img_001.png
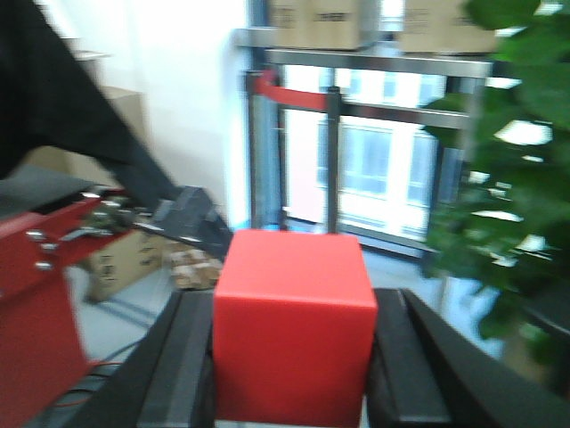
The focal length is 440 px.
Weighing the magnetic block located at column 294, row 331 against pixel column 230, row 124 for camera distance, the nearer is the magnetic block located at column 294, row 331.
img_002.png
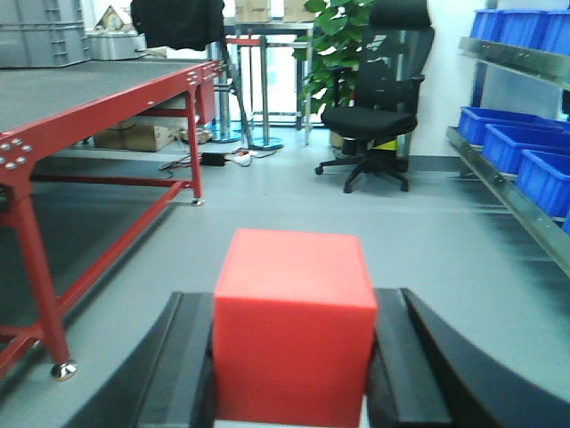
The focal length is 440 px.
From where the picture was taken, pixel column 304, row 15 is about 346 centimetres away.
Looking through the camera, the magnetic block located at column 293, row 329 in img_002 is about 10 centimetres away.
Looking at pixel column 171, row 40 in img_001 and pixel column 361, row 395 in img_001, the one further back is pixel column 171, row 40 in img_001.
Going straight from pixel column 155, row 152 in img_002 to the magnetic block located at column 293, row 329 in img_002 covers 376 centimetres.
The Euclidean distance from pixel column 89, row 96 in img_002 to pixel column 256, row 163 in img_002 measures 183 centimetres.
